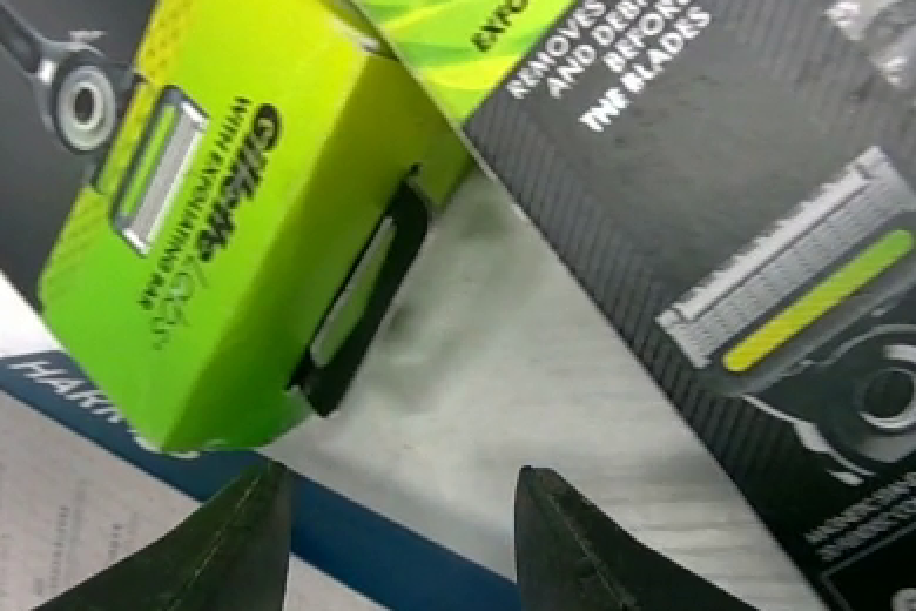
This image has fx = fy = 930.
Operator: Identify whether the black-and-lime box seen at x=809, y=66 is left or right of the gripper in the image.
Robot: right
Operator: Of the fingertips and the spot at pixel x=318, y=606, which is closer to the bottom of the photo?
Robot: the spot at pixel x=318, y=606
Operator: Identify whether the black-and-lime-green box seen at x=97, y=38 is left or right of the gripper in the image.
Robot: left
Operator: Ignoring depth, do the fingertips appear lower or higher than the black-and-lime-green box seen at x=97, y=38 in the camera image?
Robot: lower
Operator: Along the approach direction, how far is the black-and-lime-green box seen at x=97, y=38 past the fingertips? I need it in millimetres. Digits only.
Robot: 90
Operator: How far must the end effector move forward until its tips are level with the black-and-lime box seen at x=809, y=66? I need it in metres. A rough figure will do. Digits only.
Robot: 0.02
